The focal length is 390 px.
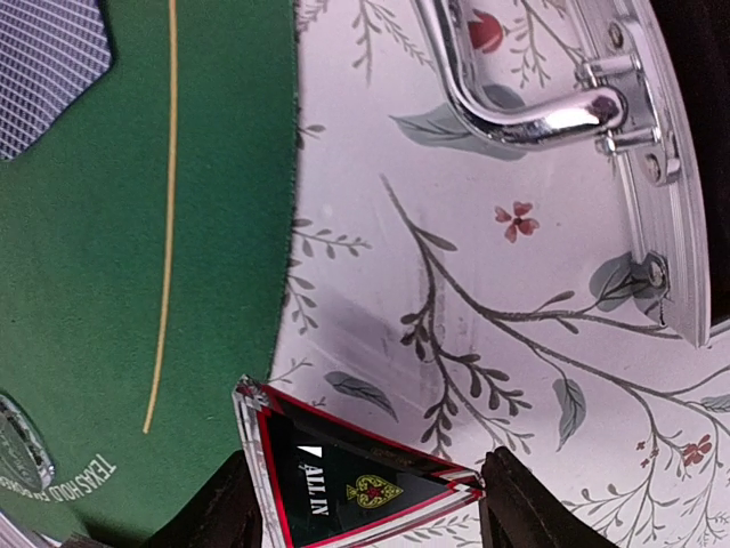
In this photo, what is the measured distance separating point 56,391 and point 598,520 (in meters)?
0.229

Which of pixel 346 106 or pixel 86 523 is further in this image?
pixel 86 523

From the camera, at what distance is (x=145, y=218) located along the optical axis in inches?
3.98

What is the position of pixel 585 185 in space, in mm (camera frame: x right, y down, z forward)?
(57, -22, 89)

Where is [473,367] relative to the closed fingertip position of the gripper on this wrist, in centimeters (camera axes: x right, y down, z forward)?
(2.8, -2.6, 1.0)

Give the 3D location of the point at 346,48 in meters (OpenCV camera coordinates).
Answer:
(-0.005, -0.056, 0.087)

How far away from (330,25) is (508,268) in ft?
0.257

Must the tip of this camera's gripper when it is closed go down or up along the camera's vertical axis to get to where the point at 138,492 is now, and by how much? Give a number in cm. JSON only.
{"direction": "down", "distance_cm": 4.4}

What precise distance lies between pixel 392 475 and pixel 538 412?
0.050 metres

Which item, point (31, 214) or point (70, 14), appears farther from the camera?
point (31, 214)

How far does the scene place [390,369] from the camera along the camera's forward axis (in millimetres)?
106

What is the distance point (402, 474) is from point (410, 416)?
0.080 feet

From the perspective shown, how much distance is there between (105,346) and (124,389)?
0.68 inches

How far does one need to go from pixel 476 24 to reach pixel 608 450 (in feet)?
0.452

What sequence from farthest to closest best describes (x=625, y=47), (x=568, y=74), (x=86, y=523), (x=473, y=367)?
(x=86, y=523)
(x=473, y=367)
(x=568, y=74)
(x=625, y=47)

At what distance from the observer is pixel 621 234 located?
0.091 metres

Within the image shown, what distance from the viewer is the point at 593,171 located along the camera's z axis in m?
0.088

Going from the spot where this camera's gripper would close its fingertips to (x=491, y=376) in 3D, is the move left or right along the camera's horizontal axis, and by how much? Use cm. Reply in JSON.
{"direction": "right", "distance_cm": 3.4}

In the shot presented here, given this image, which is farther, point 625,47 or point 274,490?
point 274,490

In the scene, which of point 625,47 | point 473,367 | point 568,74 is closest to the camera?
point 625,47

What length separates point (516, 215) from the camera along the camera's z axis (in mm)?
93

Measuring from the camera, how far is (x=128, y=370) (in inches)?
4.51

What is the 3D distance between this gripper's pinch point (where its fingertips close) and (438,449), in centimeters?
2.7

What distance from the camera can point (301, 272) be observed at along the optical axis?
10.2cm

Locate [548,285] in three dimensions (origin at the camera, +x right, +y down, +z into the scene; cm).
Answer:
(4.8, 0.4, 9.6)

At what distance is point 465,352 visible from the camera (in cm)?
10.3

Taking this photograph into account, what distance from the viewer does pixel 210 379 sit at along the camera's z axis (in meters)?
0.111
